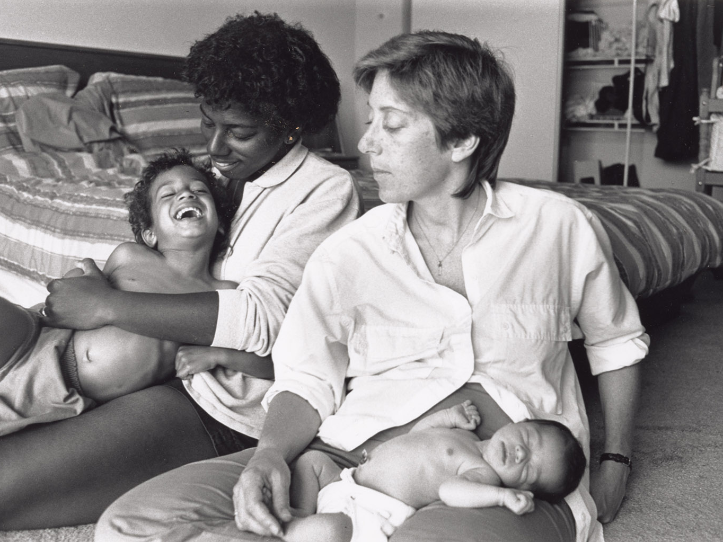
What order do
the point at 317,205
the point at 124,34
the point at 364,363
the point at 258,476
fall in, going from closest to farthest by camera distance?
the point at 258,476, the point at 364,363, the point at 317,205, the point at 124,34

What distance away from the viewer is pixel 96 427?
131cm

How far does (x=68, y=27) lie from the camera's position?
342cm

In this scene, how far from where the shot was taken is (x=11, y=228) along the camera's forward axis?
2.20 metres

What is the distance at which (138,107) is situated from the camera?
3356 mm

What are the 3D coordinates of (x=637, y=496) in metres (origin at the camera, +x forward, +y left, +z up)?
(1.58, -0.58, -0.47)

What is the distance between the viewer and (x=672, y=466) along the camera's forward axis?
1.75 metres

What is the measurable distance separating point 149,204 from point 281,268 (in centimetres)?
37

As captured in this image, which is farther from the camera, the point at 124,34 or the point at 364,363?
the point at 124,34

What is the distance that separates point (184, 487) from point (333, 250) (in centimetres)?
45

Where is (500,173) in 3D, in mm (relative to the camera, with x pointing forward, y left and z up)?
(5658, -1039, 728)

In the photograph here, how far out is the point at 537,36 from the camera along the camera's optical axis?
17.4ft

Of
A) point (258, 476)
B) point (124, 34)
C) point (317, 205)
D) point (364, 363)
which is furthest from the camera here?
point (124, 34)

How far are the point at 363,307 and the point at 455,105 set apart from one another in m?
0.36

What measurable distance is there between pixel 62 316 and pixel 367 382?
575 millimetres

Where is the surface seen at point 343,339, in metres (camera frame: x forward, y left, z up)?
(1.28, 0.03, -0.12)

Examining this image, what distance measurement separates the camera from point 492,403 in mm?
1197

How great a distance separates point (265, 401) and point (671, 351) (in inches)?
78.1

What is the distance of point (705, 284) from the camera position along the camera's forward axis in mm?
3996

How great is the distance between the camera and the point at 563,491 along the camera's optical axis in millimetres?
1087

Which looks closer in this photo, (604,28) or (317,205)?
(317,205)

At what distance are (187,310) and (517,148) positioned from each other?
4.51 metres

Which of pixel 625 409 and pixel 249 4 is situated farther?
pixel 249 4
